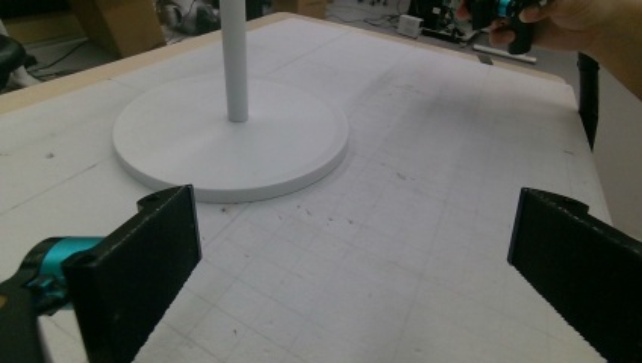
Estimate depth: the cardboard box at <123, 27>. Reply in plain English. I'd estimate 68.6 in.
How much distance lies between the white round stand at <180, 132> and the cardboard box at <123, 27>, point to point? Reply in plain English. Straight line: 74.7 in.
